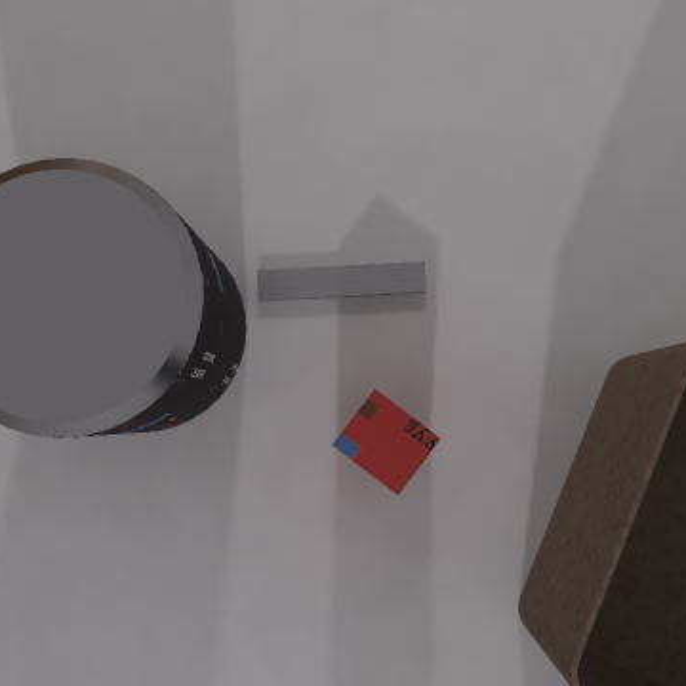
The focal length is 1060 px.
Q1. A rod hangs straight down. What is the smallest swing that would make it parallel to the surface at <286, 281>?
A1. 90 degrees

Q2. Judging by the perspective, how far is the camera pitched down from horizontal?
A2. 86 degrees

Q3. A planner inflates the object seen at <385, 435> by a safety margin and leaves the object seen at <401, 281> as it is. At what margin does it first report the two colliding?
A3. 3.5cm

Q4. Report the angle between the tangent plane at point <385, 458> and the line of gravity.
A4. 90 degrees

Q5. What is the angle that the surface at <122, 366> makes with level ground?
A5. 0 degrees

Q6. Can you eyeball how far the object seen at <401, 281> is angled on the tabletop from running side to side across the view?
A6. 3 degrees

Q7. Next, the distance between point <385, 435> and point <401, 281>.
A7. 7.5cm

